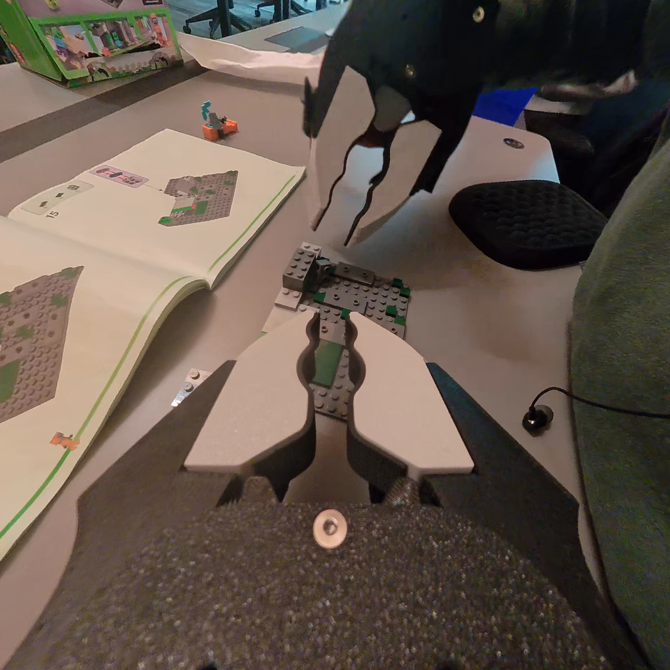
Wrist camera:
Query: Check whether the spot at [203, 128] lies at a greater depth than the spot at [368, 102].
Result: Yep.
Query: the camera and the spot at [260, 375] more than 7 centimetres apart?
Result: Yep.
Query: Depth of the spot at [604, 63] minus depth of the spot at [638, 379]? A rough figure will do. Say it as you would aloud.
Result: Six centimetres.
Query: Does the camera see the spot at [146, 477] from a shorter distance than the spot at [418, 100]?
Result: Yep.
